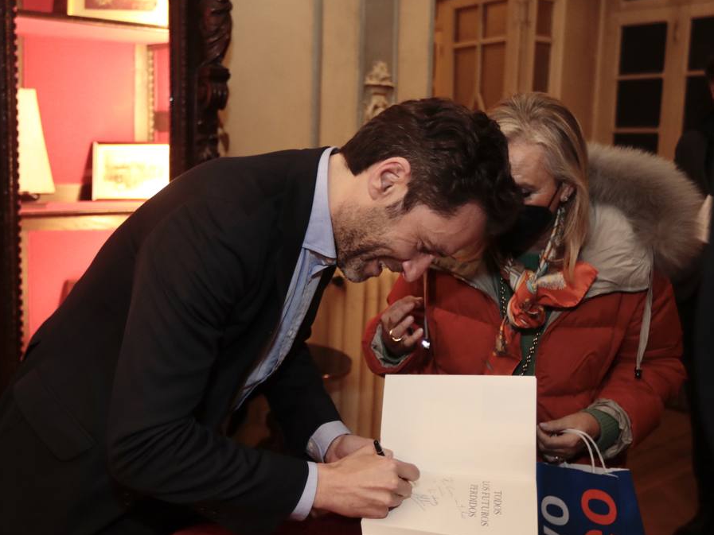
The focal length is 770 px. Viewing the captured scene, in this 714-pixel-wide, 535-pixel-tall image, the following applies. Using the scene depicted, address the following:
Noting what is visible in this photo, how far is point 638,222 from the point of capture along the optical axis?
1.62 meters

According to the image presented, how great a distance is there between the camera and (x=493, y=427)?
121 cm

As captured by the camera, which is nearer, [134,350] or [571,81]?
[134,350]

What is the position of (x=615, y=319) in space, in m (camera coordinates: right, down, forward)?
(0.54, 0.11, 1.59)

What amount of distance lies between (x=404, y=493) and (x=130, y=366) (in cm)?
44

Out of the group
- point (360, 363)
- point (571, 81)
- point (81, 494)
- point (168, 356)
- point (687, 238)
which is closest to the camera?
point (168, 356)

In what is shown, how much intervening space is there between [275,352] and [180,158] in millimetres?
1274

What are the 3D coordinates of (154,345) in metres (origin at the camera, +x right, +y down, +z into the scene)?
(-0.27, 0.10, 1.03)

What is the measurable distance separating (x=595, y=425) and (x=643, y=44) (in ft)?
15.2

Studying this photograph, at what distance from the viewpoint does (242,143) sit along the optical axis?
3033 mm

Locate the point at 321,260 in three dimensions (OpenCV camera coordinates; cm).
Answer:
(-6, -1, 128)

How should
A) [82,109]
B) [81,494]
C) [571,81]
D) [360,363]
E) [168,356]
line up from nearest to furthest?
[168,356], [81,494], [82,109], [360,363], [571,81]

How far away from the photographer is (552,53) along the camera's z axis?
5.27 metres

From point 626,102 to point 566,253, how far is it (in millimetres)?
4408

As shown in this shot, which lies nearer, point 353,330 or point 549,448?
point 549,448

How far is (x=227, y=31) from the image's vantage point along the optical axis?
7.94ft

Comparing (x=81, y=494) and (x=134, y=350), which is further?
(x=81, y=494)

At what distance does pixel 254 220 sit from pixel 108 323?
33cm

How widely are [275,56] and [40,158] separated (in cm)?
109

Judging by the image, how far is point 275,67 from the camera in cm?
307

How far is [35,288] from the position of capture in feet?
7.70

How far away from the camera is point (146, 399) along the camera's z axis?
3.38 ft

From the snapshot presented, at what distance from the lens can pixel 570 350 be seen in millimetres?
1573
